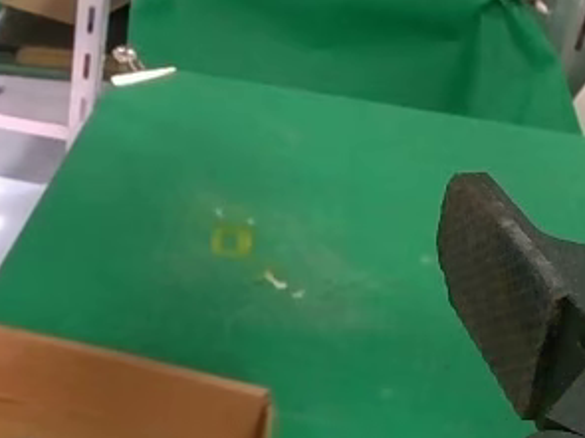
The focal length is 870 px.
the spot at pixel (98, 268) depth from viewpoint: 65.4 centimetres.
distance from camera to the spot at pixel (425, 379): 62.9 centimetres.
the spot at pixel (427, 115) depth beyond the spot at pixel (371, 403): 35.5 centimetres.
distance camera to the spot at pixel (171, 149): 81.3 centimetres.
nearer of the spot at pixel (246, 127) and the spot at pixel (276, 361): The spot at pixel (276, 361).
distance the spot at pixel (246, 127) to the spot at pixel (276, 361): 32.1 centimetres.
